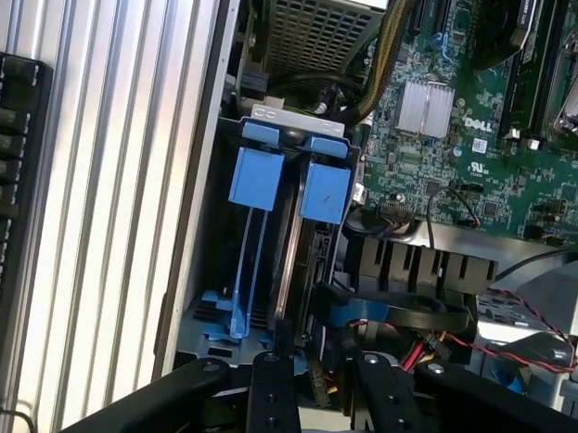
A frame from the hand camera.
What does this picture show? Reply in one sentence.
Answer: A black robotic gripper reaches into an open computer case with blue plastic parts, cables and a green circuit board, next to a ridged metal surface.
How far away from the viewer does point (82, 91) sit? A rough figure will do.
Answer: It's about 31 centimeters away.
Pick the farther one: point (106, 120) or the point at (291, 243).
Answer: Point (106, 120) is further.
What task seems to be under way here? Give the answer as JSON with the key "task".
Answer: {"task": "working on the parts inside an open computer with a gripper"}
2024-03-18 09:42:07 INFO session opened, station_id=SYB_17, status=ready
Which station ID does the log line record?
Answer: SYB_17
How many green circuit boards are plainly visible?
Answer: One
